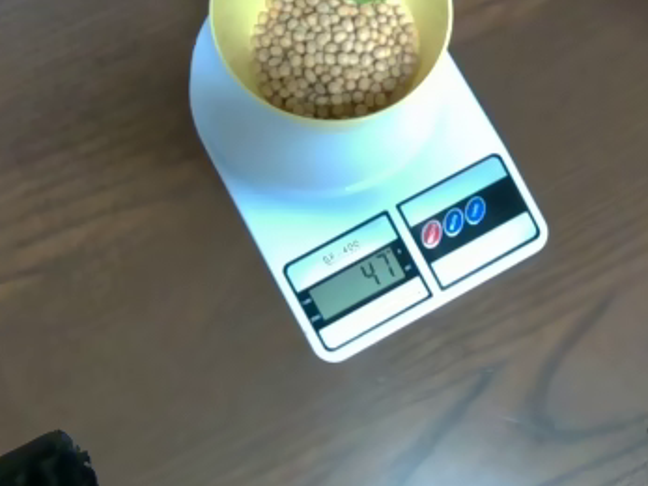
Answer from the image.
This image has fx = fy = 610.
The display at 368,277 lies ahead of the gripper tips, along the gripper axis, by 0.233 m.
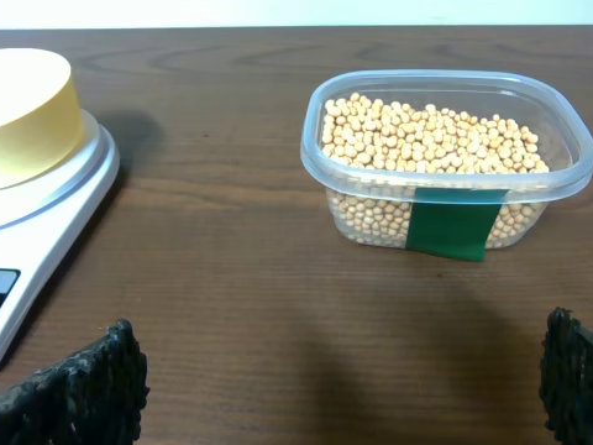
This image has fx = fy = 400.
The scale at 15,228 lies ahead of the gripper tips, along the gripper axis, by 0.149 m.
